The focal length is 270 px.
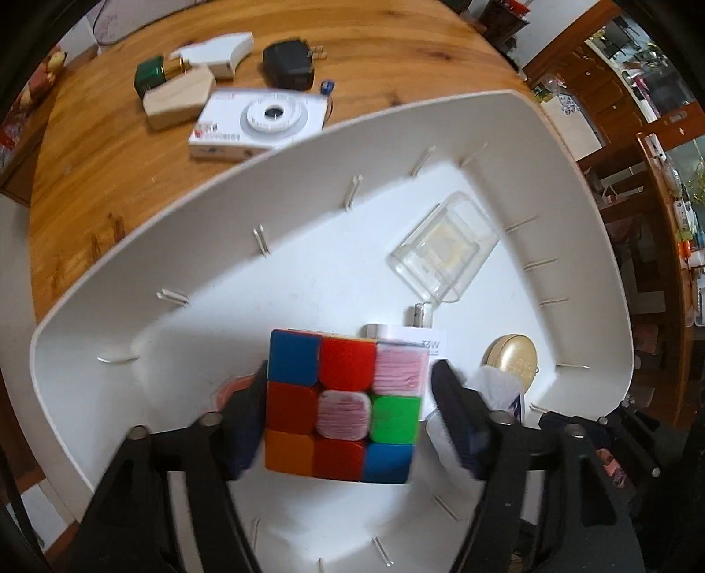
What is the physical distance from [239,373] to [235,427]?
0.281 ft

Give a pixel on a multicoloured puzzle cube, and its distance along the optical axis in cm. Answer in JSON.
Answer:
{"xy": [346, 403], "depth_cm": 8.6}

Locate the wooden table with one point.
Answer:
[110,176]

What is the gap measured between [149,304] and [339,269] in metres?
0.118

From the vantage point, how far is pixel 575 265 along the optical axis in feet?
0.515

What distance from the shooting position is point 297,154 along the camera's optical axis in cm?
9.4

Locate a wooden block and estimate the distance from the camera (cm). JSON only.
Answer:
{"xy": [179, 97], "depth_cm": 13.1}

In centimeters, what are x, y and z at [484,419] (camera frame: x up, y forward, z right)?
(-4.0, 7.4, 4.3)

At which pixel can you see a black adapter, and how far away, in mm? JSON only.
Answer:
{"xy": [289, 66], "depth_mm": 152}

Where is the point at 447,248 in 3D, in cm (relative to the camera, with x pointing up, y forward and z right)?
(3.4, 18.9, 6.9)

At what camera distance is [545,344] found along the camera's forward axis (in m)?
0.208

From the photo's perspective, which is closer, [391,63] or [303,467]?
[303,467]

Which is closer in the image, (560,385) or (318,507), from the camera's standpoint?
(318,507)

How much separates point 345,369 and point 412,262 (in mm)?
113

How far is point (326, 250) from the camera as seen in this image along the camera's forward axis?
0.168m

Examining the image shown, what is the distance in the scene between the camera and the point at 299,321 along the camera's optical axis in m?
0.161

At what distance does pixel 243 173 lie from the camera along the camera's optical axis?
0.085 metres

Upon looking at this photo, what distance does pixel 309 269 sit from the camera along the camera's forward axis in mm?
164

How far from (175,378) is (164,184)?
134 mm

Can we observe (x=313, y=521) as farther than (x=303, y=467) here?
Yes

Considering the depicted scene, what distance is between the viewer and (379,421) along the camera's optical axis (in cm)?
8.6

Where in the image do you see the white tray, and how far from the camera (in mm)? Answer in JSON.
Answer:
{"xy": [265, 207], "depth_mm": 119}
